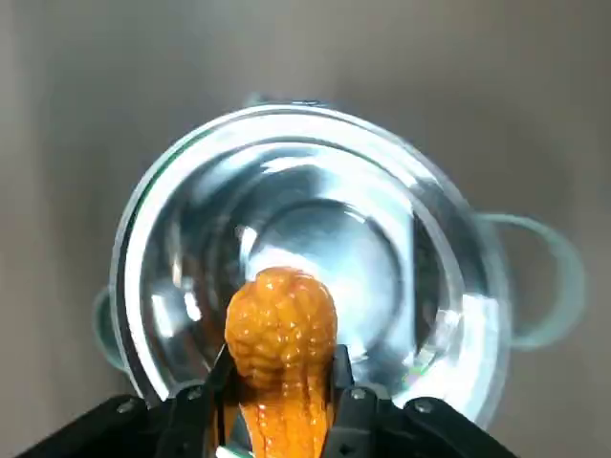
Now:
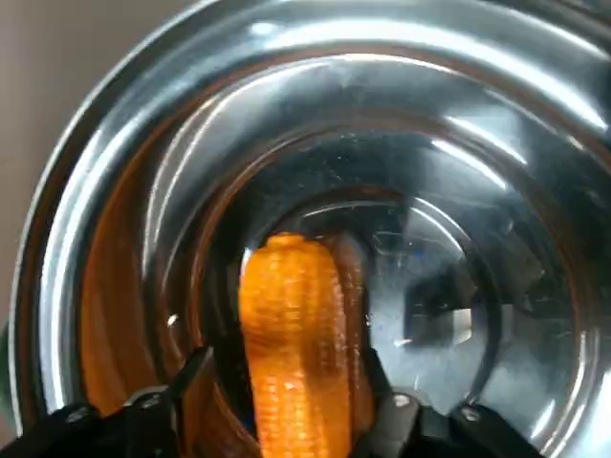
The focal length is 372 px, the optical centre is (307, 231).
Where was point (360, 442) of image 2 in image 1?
on the gripper
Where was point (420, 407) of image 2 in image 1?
on the gripper
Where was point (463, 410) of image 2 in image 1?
on the gripper
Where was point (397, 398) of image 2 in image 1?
on the gripper
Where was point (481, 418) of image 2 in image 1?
on the gripper
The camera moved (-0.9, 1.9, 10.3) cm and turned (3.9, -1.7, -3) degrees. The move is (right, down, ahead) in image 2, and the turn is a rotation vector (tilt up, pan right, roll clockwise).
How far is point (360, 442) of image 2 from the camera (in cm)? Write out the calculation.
Same point in image 1: it moves with the camera, so can't triangulate
Depth by eye ~ 8.0 cm
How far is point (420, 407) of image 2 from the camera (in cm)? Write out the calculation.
Same point in image 1: it moves with the camera, so can't triangulate
Depth by eye ~ 10.1 cm
